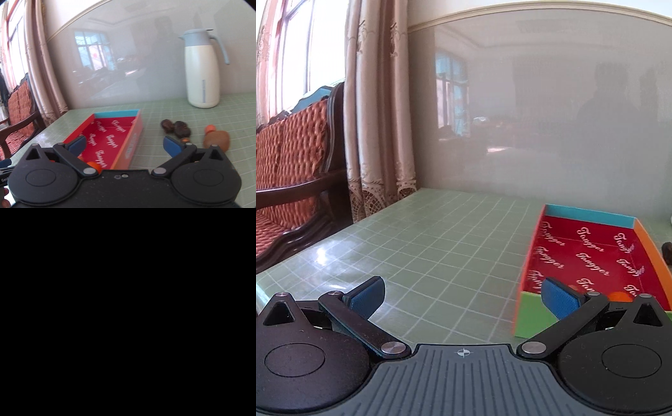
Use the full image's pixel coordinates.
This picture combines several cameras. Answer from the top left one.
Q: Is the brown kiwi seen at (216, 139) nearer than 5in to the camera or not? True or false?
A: False
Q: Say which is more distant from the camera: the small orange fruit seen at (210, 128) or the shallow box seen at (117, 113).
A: shallow box
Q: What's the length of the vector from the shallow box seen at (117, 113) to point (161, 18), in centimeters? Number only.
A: 42.4
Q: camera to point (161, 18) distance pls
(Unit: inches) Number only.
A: 14.4
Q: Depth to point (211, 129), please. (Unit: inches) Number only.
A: 8.4
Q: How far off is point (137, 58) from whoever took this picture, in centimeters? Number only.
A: 48.8
